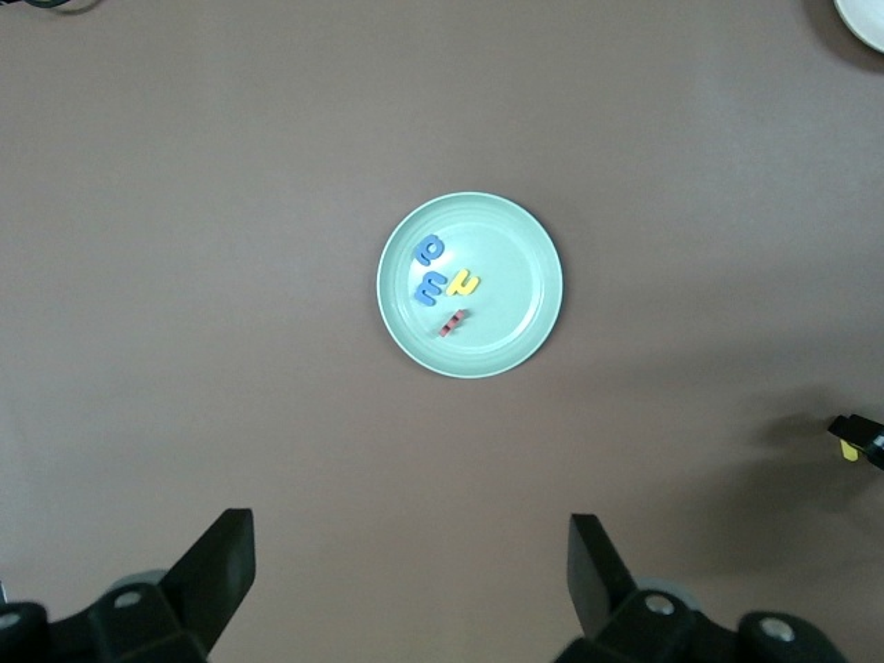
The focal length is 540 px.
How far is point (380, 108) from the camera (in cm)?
58.3
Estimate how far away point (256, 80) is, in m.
0.593
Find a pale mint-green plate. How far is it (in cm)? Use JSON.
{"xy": [492, 238], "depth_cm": 58.5}
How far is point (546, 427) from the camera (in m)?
0.611
